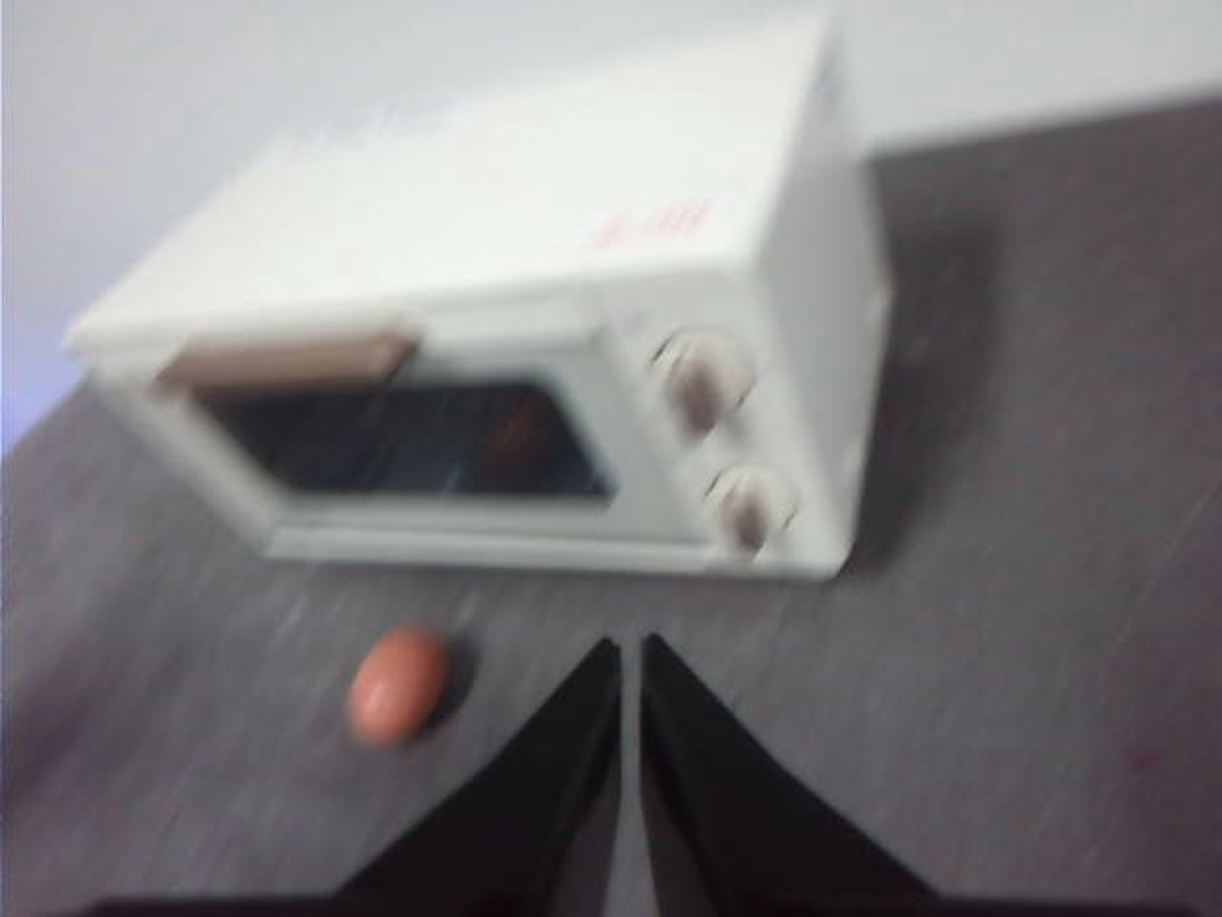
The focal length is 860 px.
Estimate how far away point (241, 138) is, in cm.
84.7
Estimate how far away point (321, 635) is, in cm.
50.9
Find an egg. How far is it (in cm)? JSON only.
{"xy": [398, 684], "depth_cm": 41.8}
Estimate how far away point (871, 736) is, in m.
0.36
